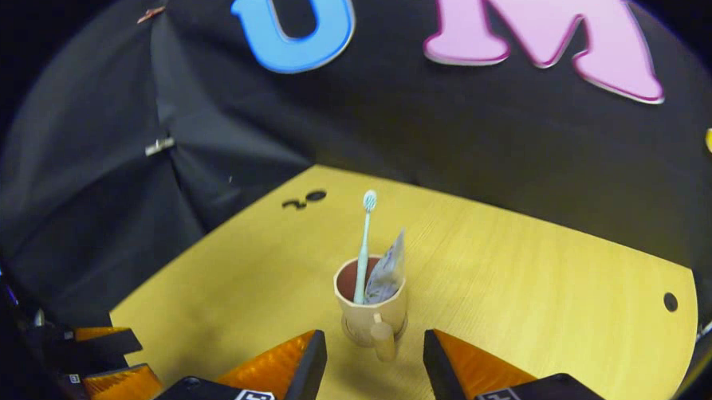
**what is distance of pixel column 155, row 237 to the camera
[cm] Number only.**
78.2

**Who's farther from the camera here, pixel column 305, row 194 or pixel column 308, row 57?**
pixel column 305, row 194

**Determine whether pixel column 351, row 169 is positioned at a distance of less than 31 cm from the camera. Answer yes or no.**
no

**Check whether the distance from the camera to pixel column 357, row 120 is below 100 cm. Answer yes or no.**
yes

**Report the point-to-point distance between pixel column 155, row 237 and pixel column 305, row 194. [cm] Number only.**
69.9

**What's the depth to pixel column 216, row 176, in cm? Number only.**
82.1

